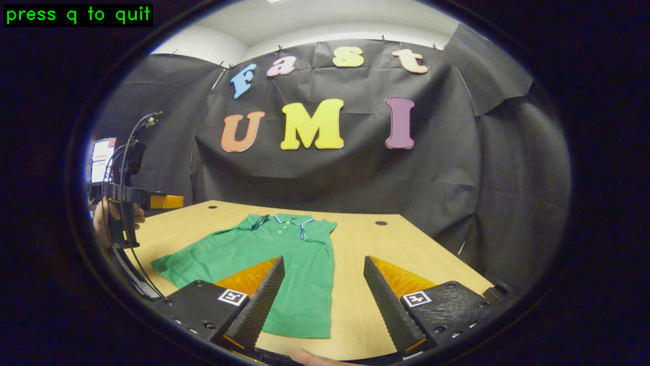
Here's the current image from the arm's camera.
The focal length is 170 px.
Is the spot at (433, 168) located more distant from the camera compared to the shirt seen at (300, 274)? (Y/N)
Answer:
Y
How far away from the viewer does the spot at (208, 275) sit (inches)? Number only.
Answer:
9.3
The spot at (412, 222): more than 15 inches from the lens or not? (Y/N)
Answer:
Y
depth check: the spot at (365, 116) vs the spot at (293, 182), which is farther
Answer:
spot at (293, 182)
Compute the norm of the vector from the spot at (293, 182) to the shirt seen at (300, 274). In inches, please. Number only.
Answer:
23.8
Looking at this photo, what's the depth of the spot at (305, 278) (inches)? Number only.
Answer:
11.8
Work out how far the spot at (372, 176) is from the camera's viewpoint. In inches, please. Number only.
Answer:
30.9
